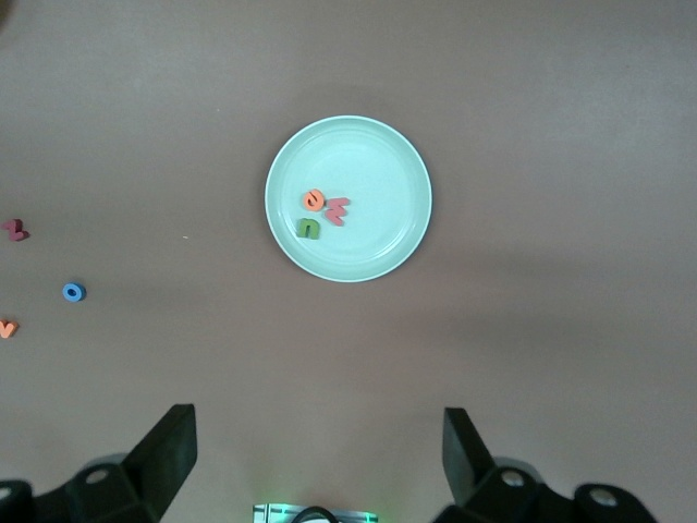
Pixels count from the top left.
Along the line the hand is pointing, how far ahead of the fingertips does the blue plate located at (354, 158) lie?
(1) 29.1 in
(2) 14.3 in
(2) 14.3 in
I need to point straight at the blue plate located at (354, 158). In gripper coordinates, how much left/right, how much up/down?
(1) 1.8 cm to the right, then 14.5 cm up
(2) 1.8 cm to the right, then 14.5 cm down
(1) 1.8 cm to the right, then 14.5 cm up
